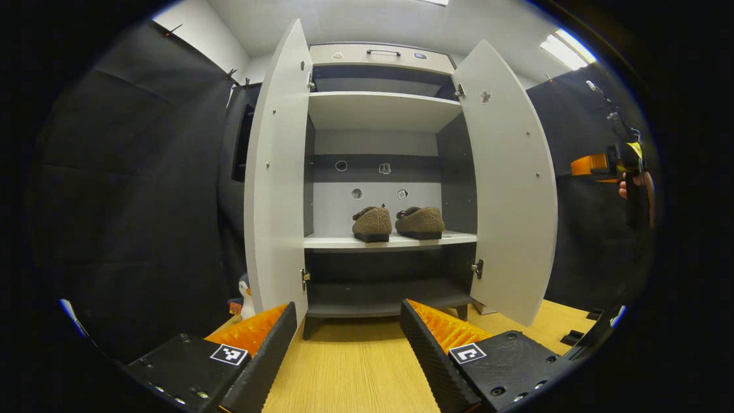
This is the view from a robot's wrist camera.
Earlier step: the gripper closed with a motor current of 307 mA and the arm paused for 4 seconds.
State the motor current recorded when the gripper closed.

The motor current recorded was 307 mA.

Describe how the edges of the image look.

The corners are black and the view is curved, as with a fisheye lens.

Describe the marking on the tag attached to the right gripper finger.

A black-and-white square marker pattern.

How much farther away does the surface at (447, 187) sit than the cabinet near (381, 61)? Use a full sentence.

Compared with the cabinet near (381, 61), the surface at (447, 187) is farther from the lens by 185 mm.

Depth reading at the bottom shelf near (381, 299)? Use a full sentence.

From where the picture was taken, the bottom shelf near (381, 299) is about 554 mm away.

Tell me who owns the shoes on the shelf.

Can't tell from the photo.

